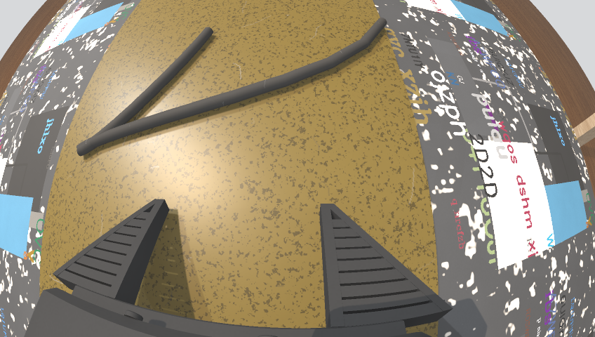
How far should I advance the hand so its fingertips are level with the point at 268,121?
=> Something like 39 millimeters.
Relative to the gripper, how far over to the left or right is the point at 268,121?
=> Looks like 9 millimeters to the right.
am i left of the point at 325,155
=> Yep.
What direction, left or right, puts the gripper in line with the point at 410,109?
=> Hmm, right.
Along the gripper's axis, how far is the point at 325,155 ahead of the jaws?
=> It's 25 millimeters.
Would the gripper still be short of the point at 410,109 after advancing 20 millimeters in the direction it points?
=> Yep.
